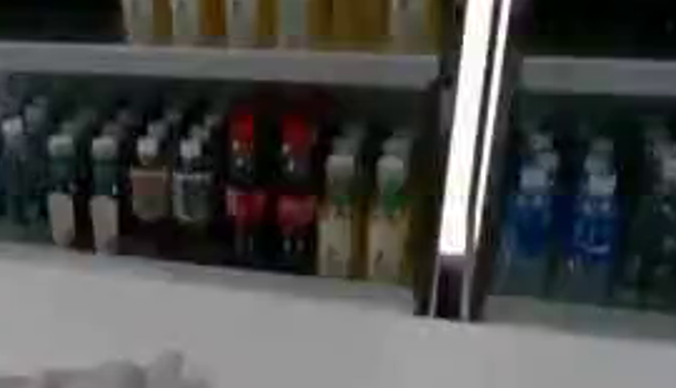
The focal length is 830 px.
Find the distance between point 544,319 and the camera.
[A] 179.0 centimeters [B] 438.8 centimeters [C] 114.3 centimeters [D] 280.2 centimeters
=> [C]
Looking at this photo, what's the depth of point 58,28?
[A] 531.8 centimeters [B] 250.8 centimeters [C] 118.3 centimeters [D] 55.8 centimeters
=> [C]
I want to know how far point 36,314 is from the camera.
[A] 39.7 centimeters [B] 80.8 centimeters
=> [A]
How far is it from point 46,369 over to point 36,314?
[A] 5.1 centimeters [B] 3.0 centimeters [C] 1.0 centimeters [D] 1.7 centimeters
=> [A]
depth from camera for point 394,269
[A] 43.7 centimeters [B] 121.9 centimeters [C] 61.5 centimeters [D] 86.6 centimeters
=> [B]
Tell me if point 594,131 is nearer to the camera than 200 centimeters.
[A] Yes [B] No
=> [A]
